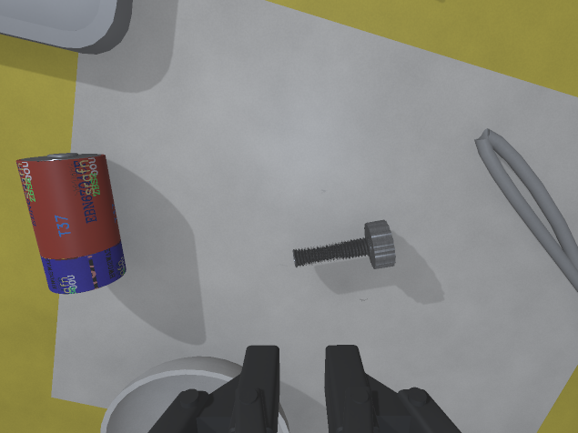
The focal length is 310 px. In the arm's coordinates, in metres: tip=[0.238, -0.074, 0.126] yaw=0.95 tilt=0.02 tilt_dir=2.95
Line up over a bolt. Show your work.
Bolt: pixel (370, 246)
Going straight down, the gripper lands at: (301, 267)
Error right in the image ≈ 0.034 m
Error up in the image ≈ 0.021 m
Image right, in the arm's axes = (cos(yaw), sin(yaw)) = (cos(0.95), sin(0.95)) = (0.582, 0.813)
Image up, in the arm's axes = (-sin(yaw), cos(yaw)) = (-0.813, 0.582)
Move = error right × image right + error up × image up = 0.034 × (0.582, 0.813) + 0.021 × (-0.813, 0.582) = (0.003, 0.040) m
Goal = tip + move = (0.238, -0.074) + (0.003, 0.040) = (0.241, -0.034) m
Distance to move = √(0.003² + 0.040²) = 0.040 m
Lined up already (within 0.02 m)? 0.040 ≥ 0.02, so no
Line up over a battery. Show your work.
Battery: pixel (74, 220)
Going straight down, the gripper lands at: (301, 267)
Error right in the image ≈ -0.099 m
Error up in the image ≈ 0.037 m
Image right, in the arm's axes = (cos(yaw), sin(yaw)) = (cos(0.95), sin(0.95)) = (0.582, 0.813)
Image up, in the arm's axes = (-sin(yaw), cos(yaw)) = (-0.813, 0.582)
Move = error right × image right + error up × image up = -0.099 × (0.582, 0.813) + 0.037 × (-0.813, 0.582) = (-0.088, -0.059) m
Goal = tip + move = (0.238, -0.074) + (-0.088, -0.059) = (0.150, -0.133) m
Distance to move = √((-0.088)² + (-0.059)²) = 0.106 m
Lined up already (within 0.02 m)? 0.106 ≥ 0.02, so no
